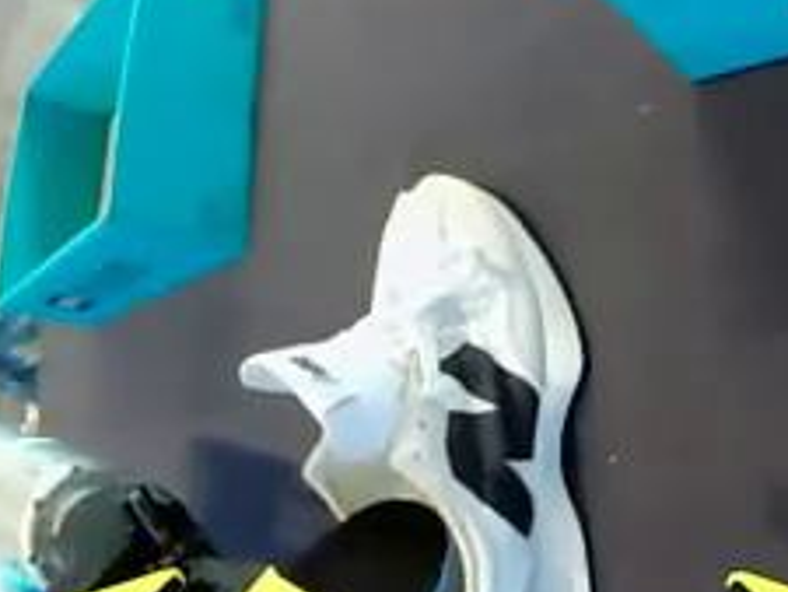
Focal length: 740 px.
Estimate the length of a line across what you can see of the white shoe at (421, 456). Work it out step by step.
True size: about 14.9 cm
Edge pixels: (328, 504), (581, 376)
Size in the image = sqrt((581 - 328)^2 + (504 - 376)^2) = 284 px
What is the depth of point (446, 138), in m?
0.490
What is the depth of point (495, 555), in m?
0.333
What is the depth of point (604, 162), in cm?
40.8
